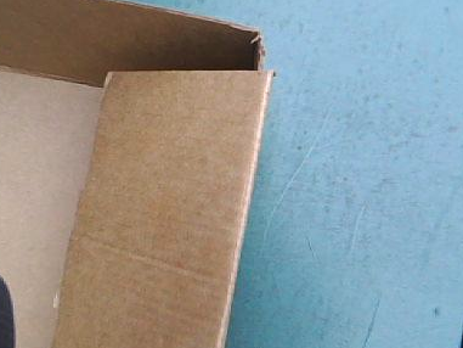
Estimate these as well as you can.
Estimate the left/right move needed to align the gripper with the box located at <163, 215>. Tell me briefly.
Answer: 2.9 cm to the left.
What's the along-axis gap between the gripper tips and the box located at <163, 215>? Tell me briefly.
Answer: 11.2 cm ahead.
